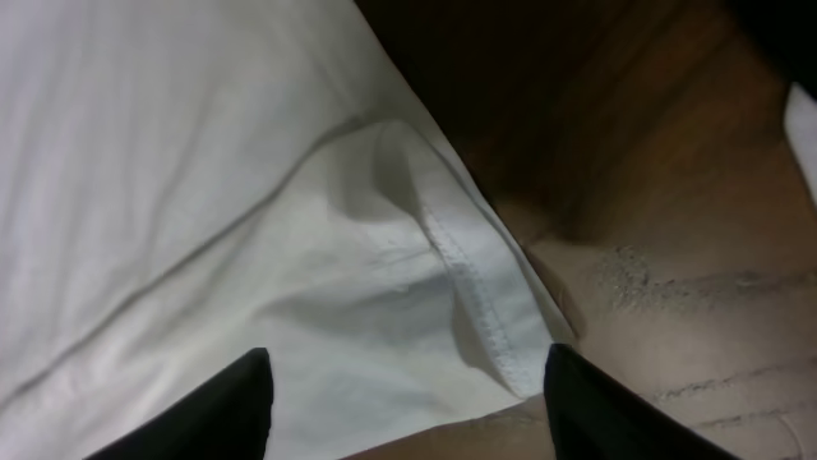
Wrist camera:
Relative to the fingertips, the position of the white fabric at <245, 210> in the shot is higher.
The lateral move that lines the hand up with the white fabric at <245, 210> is 2.4 inches left.
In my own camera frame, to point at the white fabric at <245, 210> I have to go up.
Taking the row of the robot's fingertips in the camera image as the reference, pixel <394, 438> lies below it.
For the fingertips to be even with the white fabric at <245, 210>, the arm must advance 3.0 inches.
